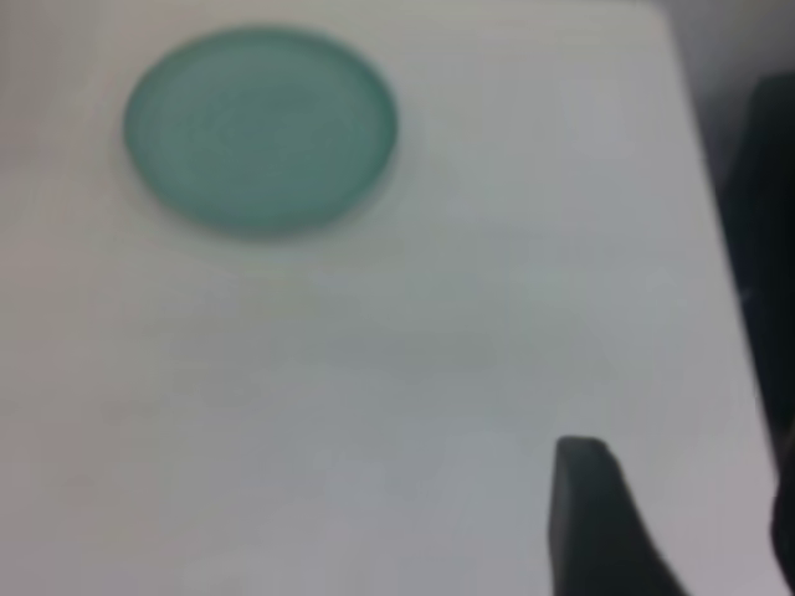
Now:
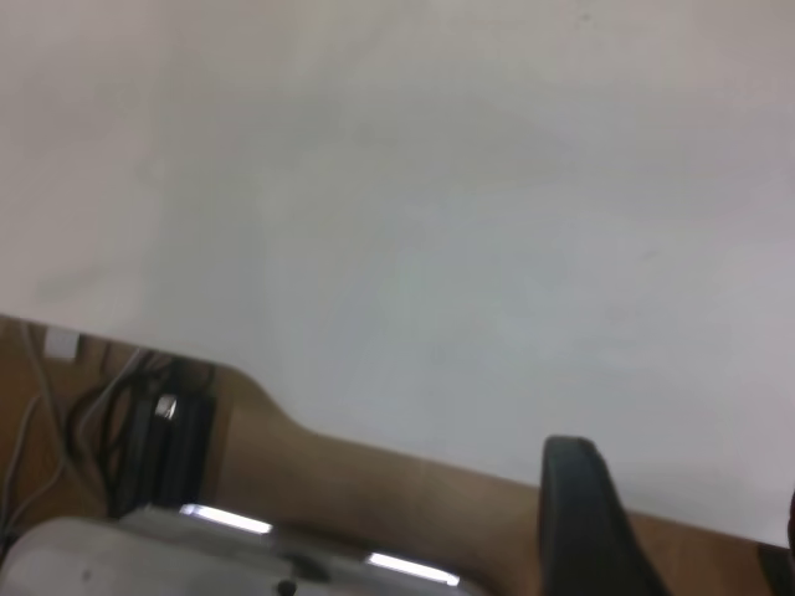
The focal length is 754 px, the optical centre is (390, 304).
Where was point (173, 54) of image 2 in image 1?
out of view
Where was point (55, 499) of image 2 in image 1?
out of view
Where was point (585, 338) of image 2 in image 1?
[345, 579]
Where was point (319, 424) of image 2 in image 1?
out of view
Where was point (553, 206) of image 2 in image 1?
[304, 458]
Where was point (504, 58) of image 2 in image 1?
[250, 333]
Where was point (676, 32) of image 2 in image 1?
[387, 304]
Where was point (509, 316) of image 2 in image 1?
[273, 568]
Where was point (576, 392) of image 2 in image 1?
out of view
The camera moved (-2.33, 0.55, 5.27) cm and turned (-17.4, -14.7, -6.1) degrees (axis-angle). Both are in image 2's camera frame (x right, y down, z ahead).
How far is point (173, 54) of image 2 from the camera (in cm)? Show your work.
In image 1: out of view, so can't triangulate
Depth ≈ 47.1 cm
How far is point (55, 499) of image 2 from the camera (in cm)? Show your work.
In image 1: out of view, so can't triangulate
Depth ≈ 157.7 cm
